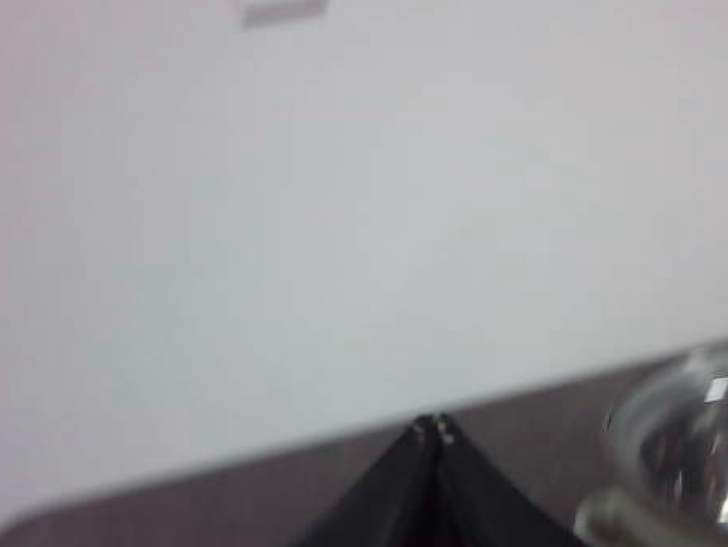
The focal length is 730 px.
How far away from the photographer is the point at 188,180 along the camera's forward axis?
0.804 metres

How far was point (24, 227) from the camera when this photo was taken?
0.796 meters

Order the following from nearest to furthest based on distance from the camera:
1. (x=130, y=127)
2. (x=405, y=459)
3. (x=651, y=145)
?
(x=405, y=459), (x=130, y=127), (x=651, y=145)

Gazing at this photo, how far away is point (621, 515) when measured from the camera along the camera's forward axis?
35.8 centimetres

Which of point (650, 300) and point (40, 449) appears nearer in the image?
point (40, 449)

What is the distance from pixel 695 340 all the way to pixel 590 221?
21.4 cm

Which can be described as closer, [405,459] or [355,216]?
[405,459]

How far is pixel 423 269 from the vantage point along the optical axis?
0.844m

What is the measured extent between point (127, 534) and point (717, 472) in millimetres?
555

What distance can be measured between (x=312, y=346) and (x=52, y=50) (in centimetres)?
40.3

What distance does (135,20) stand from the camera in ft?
2.555

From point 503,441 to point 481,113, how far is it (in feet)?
1.198

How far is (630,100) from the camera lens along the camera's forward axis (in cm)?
83.4

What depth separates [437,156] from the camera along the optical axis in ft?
2.708

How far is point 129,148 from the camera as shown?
79.5 centimetres

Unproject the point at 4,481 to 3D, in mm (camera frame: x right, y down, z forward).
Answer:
(-385, 225, 823)

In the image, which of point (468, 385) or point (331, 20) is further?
point (468, 385)

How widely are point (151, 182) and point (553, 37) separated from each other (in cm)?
46.9

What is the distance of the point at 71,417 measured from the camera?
82.3 cm

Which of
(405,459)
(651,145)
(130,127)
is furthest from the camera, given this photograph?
(651,145)

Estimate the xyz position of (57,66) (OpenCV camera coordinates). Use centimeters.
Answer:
(-30.7, -20.8, 77.8)

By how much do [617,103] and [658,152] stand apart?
0.254 feet

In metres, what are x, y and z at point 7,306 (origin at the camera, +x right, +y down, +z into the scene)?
(-0.370, 0.035, 0.805)
